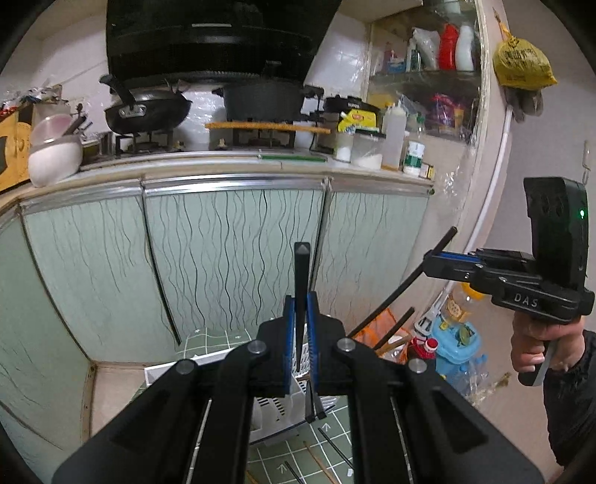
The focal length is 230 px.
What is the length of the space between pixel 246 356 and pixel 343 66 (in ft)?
4.31

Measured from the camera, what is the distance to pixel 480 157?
505mm

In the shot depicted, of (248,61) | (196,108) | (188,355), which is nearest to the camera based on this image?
(188,355)

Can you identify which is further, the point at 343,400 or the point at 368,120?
the point at 368,120

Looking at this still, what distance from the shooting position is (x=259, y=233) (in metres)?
0.57

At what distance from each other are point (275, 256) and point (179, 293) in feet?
0.96

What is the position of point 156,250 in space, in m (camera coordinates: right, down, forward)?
(-0.350, 0.008, 0.491)

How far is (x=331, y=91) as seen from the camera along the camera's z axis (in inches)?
37.99

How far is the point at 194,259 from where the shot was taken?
1.778 ft

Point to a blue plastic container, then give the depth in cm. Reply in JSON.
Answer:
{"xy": [458, 346], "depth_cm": 68.3}

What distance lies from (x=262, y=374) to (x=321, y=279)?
64.7 centimetres

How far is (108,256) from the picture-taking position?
440mm

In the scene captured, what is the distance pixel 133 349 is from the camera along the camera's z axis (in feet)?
1.96

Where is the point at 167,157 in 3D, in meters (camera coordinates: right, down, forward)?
(-0.319, -0.219, 0.463)

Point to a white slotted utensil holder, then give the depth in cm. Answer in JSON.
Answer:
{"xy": [274, 413], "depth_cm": 20.2}

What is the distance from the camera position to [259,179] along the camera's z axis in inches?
19.93

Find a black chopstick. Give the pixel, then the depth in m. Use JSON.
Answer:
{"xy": [301, 266], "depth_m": 0.098}

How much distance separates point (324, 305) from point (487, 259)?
652mm

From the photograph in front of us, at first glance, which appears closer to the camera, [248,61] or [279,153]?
[279,153]

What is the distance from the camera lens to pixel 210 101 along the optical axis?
2.698 feet
